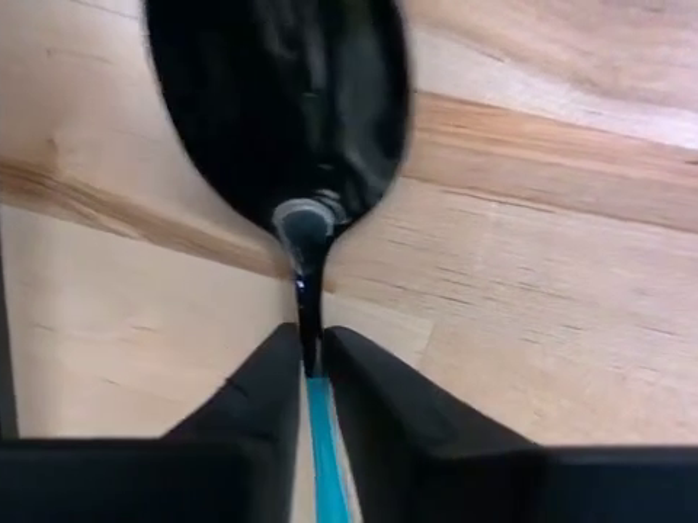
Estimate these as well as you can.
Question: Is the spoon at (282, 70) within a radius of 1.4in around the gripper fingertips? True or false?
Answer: False

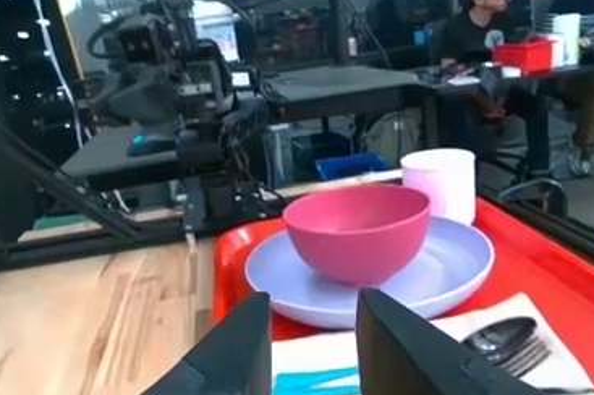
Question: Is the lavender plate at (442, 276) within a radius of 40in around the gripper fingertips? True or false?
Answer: True

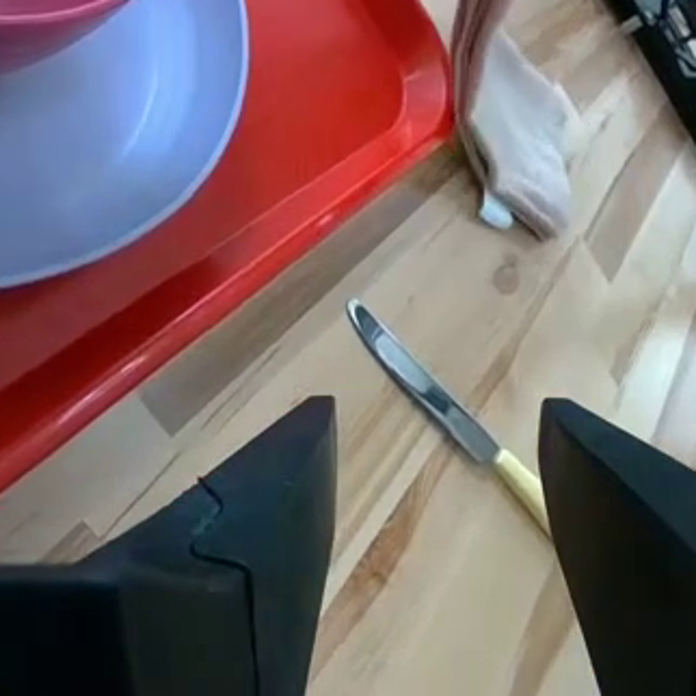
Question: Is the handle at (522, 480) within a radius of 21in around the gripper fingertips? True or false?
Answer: True

